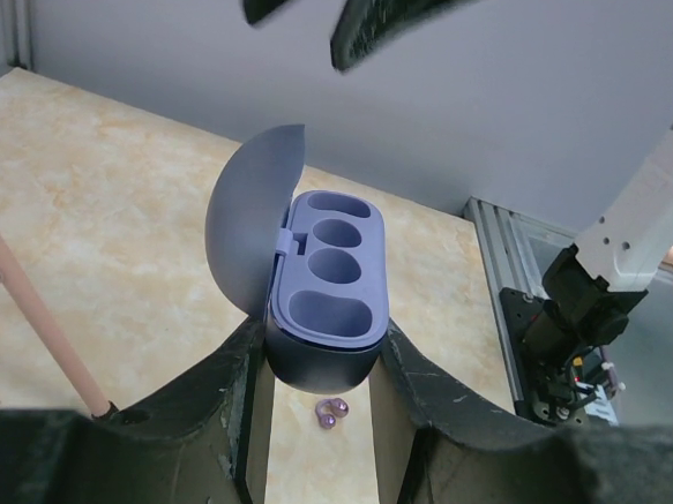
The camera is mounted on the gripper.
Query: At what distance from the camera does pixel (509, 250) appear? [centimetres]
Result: about 76.5 centimeters
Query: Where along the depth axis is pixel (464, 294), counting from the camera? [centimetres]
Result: about 64.9 centimeters
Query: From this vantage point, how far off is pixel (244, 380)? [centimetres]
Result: about 9.3 centimeters
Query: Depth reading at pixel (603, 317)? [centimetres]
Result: about 50.5 centimeters
